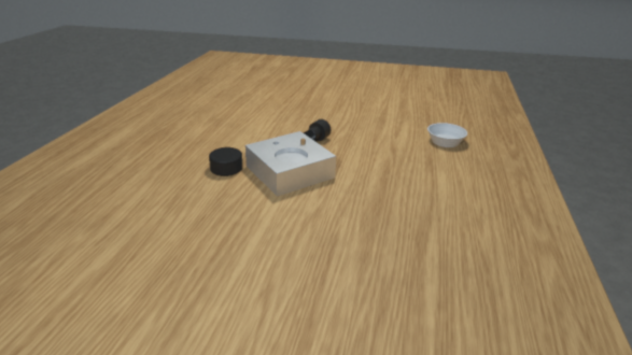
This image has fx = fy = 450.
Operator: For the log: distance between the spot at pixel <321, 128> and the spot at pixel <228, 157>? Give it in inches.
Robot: Around 6.2 inches.
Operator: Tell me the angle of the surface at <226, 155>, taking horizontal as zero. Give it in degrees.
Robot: Around 1°.
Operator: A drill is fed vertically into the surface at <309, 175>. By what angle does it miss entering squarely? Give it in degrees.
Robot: Around 90°.
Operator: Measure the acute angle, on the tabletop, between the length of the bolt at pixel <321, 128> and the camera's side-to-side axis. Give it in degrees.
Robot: Around 57°.
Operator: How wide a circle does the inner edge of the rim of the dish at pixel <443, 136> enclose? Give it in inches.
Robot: Around 2.1 inches.
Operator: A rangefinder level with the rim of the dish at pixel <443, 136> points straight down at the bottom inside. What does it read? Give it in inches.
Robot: Around 0.6 inches.
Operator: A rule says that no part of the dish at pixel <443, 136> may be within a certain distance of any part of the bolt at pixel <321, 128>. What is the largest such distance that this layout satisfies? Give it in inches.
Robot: Around 5.8 inches.
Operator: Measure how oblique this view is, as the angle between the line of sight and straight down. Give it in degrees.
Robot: Around 59°.
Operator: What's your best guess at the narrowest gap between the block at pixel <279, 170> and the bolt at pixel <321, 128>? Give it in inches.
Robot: Around 0.2 inches.
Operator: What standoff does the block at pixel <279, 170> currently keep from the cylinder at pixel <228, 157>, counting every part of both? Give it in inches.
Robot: Around 0.2 inches.
